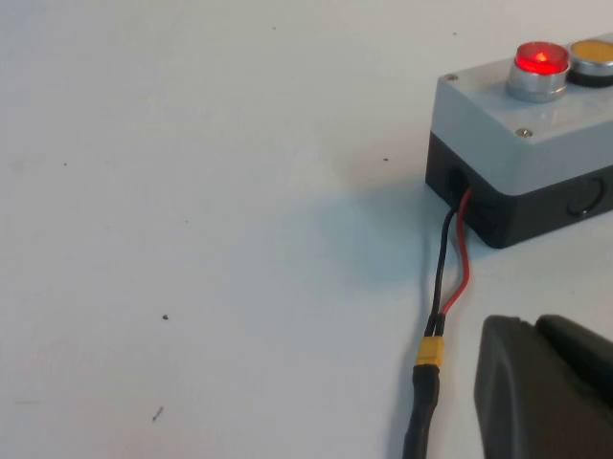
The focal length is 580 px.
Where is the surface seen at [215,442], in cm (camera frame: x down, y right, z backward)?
(8.3, -3.4, -23.6)

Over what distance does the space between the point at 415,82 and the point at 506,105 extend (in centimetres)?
17.1

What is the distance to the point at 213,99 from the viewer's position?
1.451ft

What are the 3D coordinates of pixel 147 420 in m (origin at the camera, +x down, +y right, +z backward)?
(0.077, -0.064, -0.245)

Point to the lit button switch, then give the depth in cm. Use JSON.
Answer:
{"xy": [538, 59], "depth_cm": 27.4}

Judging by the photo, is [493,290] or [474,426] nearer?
[474,426]

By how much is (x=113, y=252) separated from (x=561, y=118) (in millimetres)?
238

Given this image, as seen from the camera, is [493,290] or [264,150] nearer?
[493,290]

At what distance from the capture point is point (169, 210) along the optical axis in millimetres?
346

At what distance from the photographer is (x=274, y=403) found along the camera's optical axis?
24.7 centimetres

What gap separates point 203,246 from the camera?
0.322 meters

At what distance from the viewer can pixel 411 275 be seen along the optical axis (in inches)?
11.66

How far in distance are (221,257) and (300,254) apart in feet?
0.140

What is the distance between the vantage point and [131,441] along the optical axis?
0.239 m

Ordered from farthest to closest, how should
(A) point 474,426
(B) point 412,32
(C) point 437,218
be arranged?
(B) point 412,32 > (C) point 437,218 > (A) point 474,426

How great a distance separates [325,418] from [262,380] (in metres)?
0.033

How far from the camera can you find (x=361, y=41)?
0.499m

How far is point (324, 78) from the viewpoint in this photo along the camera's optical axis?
455mm
